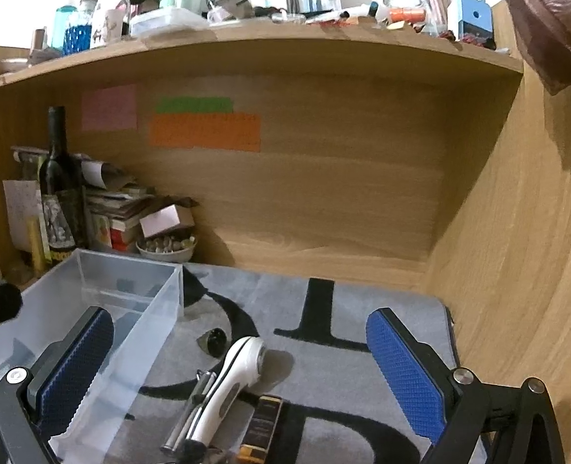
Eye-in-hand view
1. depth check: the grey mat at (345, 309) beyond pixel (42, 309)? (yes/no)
Yes.
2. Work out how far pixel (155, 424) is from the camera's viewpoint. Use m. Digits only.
0.22
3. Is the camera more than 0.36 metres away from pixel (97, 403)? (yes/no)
No.
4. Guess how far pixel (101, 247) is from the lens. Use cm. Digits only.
46
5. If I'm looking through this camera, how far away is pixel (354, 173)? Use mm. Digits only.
487
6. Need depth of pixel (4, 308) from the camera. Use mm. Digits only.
87
